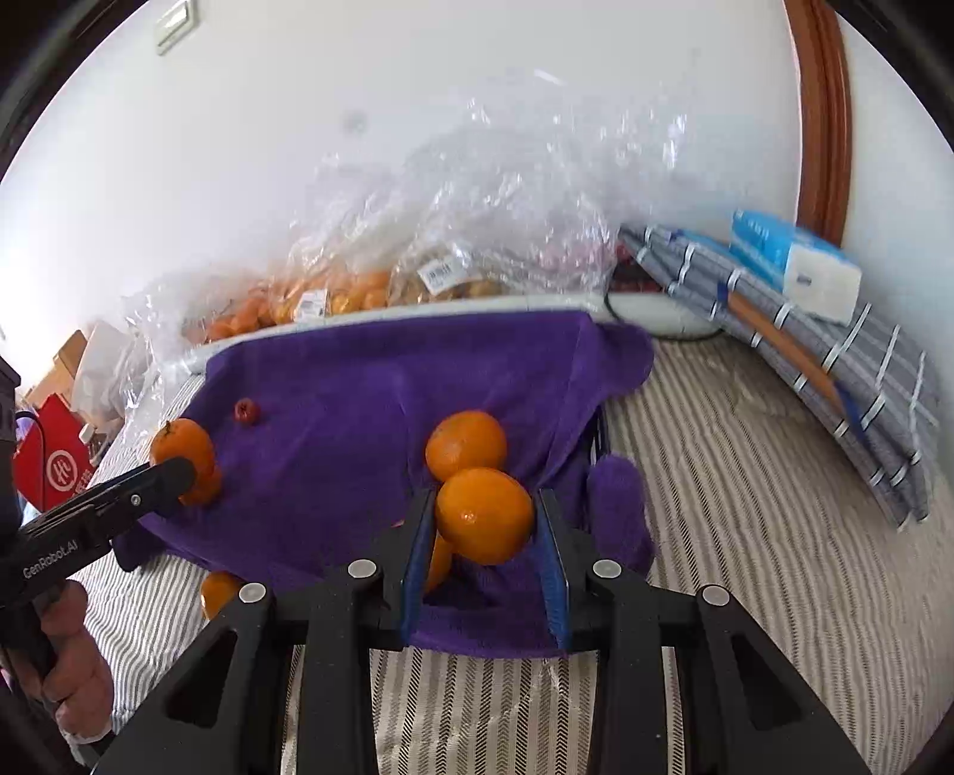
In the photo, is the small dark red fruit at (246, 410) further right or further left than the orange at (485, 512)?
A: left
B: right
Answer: A
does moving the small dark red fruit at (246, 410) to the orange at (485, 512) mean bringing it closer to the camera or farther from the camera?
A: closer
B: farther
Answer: A
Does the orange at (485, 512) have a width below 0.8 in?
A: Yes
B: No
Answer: B
